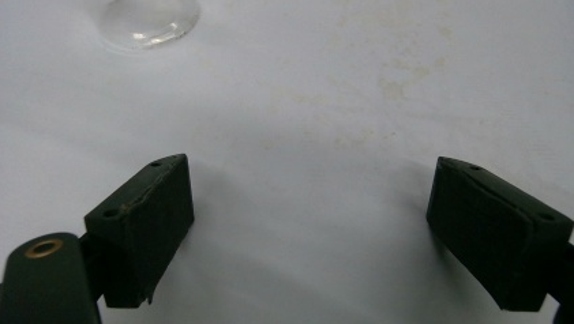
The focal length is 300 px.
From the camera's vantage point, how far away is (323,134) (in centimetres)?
11.8

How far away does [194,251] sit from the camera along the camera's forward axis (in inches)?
3.79

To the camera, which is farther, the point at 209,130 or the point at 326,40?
the point at 326,40

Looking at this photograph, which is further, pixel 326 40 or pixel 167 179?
pixel 326 40

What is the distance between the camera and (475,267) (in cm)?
7.3

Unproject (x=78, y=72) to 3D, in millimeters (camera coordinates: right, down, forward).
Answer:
(-92, -39, 129)

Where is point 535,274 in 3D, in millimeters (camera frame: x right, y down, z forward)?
(51, 23, 61)

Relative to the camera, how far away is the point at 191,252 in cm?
9.6

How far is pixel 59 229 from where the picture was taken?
0.321ft

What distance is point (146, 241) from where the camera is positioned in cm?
6.2

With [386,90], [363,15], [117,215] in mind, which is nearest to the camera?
[117,215]

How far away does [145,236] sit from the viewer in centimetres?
6.1

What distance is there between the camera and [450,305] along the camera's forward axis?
0.298 ft

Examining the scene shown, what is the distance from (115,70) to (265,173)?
84 millimetres

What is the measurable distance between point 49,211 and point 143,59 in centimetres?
7.4

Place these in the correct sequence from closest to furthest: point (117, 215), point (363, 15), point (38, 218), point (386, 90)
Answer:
point (117, 215), point (38, 218), point (386, 90), point (363, 15)

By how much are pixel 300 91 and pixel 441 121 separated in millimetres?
60

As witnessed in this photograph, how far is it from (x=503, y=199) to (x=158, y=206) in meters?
0.08

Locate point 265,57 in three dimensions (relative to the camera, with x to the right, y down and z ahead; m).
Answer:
(-0.010, -0.048, 0.136)

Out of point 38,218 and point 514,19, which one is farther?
point 514,19

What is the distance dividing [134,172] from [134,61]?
56 mm

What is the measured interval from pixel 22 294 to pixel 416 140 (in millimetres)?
121

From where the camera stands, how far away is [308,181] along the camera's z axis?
109 mm
